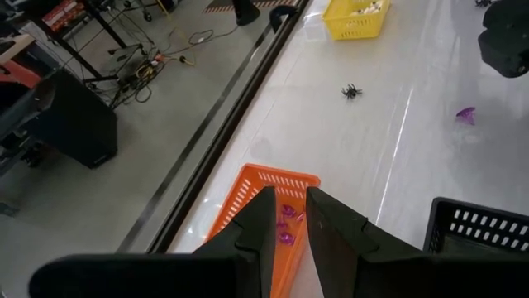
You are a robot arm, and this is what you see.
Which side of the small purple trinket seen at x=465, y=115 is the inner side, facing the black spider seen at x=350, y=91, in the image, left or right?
Left.
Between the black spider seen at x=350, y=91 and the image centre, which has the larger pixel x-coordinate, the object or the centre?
The object.
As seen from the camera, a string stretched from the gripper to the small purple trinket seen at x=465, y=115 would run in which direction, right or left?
Right.
